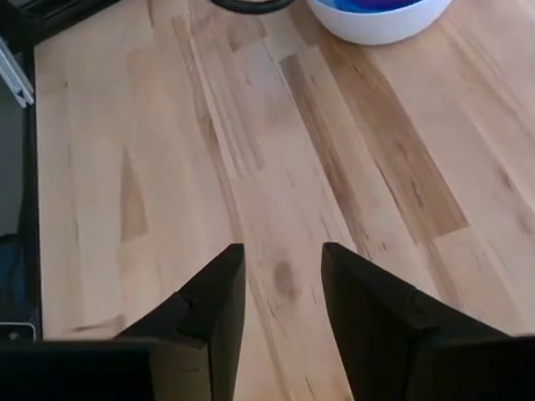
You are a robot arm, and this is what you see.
Q1. how far from the white bowl at (370, 28) are the gripper tips right now
(in inches) Tell me briefly.
A1. 11.9 inches, roughly.

